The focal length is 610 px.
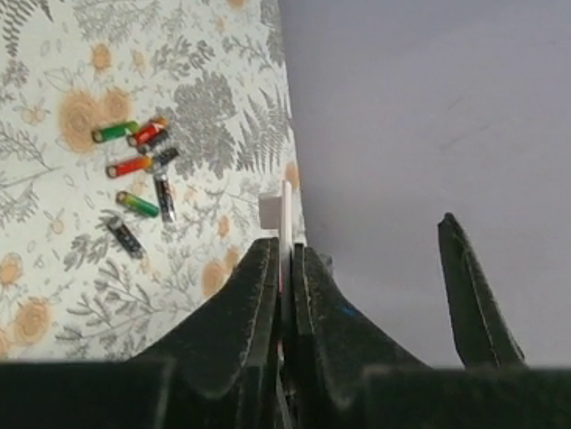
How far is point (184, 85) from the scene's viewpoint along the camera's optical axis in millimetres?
558

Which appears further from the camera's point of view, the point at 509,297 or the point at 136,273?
the point at 509,297

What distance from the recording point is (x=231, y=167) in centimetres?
63.4

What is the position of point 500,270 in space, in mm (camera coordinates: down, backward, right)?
(70, -770, 270)

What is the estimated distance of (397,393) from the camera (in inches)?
1.32

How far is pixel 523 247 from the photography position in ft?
2.464

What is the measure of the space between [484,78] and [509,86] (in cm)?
3.0

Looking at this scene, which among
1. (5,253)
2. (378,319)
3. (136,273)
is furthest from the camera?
(378,319)

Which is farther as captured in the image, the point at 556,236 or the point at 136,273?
the point at 556,236

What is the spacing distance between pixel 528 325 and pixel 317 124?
37.4cm

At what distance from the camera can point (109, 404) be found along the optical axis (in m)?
0.033

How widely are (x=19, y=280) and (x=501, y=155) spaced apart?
1.838 ft

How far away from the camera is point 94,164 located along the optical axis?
17.71 inches

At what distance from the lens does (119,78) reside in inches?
18.72

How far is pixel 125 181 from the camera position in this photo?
0.481m

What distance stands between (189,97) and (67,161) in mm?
167

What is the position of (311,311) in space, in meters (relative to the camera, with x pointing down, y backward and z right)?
(0.015, -0.099, 0.004)
